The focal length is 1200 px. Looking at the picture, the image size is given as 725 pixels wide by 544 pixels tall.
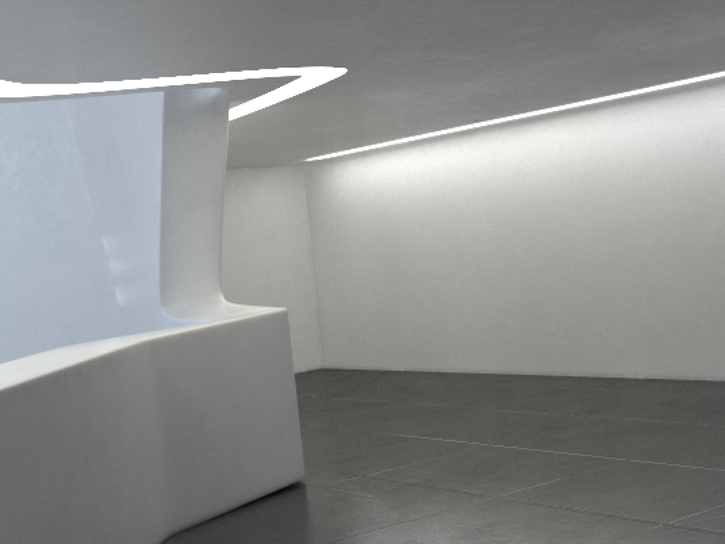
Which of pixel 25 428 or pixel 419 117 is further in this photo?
pixel 419 117

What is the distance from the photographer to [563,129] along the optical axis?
1764 centimetres

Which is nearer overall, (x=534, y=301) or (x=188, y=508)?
(x=188, y=508)

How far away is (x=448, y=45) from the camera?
10194 millimetres

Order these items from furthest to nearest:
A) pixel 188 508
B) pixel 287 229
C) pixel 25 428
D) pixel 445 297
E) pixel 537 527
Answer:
pixel 287 229
pixel 445 297
pixel 188 508
pixel 537 527
pixel 25 428

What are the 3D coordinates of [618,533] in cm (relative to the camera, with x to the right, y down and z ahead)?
(185, 189, 892)

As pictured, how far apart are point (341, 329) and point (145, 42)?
1436 centimetres

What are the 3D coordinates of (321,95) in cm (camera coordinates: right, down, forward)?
(-44, -186, 1259)

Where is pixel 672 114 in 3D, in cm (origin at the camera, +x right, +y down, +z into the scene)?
(410, -209, 1620)

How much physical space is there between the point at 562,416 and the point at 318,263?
882 centimetres

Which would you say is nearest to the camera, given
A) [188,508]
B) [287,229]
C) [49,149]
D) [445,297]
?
[188,508]

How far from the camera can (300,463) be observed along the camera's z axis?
39.0 feet

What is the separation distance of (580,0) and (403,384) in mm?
10732

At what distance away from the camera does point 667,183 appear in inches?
645

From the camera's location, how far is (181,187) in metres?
12.8

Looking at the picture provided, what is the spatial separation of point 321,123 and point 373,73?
422cm

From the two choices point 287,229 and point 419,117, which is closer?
point 419,117

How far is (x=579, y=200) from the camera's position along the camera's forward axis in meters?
17.6

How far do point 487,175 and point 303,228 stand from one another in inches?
189

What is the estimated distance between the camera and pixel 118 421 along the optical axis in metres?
9.03

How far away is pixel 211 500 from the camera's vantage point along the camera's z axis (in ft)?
34.9

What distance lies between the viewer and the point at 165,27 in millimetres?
7650

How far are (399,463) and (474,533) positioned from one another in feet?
10.4
